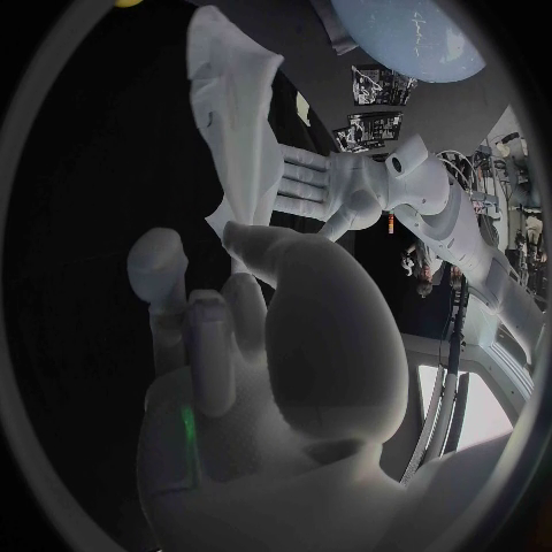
If I'm looking through this camera, how far away is the spot at pixel (206, 213)? Use inches. Leave out the unit.
18.6
quick check: the spot at pixel (188, 173) or the spot at pixel (378, 253) closer to cam?
spot at pixel (188, 173)
Does the spot at pixel (202, 181) lie beyond 38 inches of the camera?
nope
If I'm looking through this camera, how far away is the spot at pixel (209, 280)? Use inches. Leave out the unit.
19.9
need distance the spot at pixel (378, 253) to the spot at pixel (159, 167)
Use inches. Leave out the unit.
107.2
